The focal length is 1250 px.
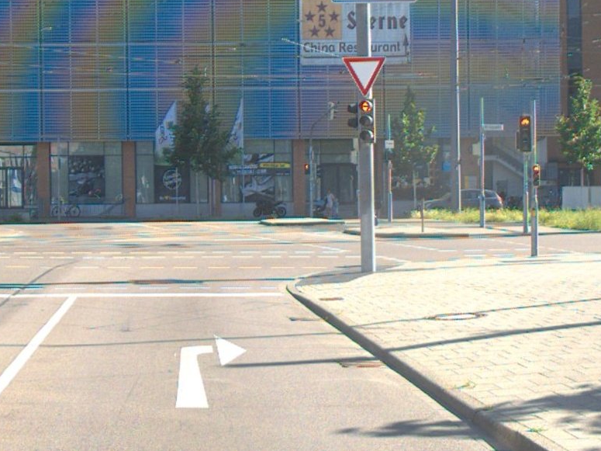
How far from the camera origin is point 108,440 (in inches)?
325

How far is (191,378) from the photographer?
11.0 meters

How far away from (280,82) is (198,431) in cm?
7065

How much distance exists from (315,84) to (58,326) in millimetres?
64392

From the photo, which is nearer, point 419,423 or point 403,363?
point 419,423

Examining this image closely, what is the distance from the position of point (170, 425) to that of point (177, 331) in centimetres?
611

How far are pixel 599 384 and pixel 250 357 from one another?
3771 millimetres

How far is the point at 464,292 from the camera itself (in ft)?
60.7

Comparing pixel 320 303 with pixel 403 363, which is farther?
pixel 320 303

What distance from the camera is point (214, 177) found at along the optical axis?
7057cm

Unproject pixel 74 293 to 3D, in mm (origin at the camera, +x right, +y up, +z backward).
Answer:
(-3633, -1028, -19980)

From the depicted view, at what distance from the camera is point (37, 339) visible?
45.1 ft

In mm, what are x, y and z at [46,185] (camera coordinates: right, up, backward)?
(-15966, 2367, -78098)

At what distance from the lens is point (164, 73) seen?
78.0m

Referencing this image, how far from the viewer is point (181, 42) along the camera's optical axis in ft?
256

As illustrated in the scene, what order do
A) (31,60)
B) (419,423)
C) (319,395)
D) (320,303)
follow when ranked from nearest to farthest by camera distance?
(419,423) < (319,395) < (320,303) < (31,60)

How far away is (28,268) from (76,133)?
5319 centimetres

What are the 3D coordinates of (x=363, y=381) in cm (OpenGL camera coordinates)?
(54, -130, -1099)

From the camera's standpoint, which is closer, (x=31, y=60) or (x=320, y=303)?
(x=320, y=303)

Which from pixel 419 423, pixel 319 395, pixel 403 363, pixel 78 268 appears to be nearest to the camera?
pixel 419 423

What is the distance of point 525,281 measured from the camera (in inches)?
787

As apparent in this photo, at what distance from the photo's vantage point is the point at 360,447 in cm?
818

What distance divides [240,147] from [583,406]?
68.2 meters
